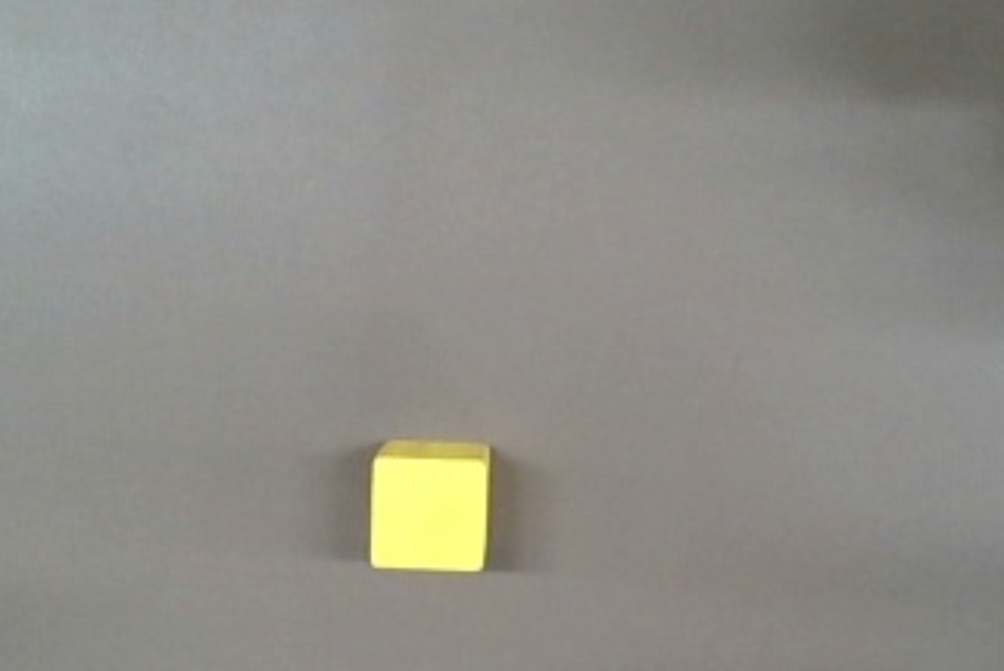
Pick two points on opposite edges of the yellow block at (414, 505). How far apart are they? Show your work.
Physical size ~ 5.0 cm
Edge pixels: (372, 505), (487, 505)
Size in pixels = 487 - 372 = 115 px
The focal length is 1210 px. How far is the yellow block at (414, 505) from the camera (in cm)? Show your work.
Depth = focal length * physical size / size in pixels = 1210 * 5.0 / 115 = 52.6 cm
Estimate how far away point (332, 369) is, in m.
0.568
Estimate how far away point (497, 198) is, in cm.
55.3
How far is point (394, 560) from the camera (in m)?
0.523
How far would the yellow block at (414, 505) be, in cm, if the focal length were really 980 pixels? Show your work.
Depth = focal length * physical size / size in pixels = 980 * 5.0 / 115 = 42.6 cm
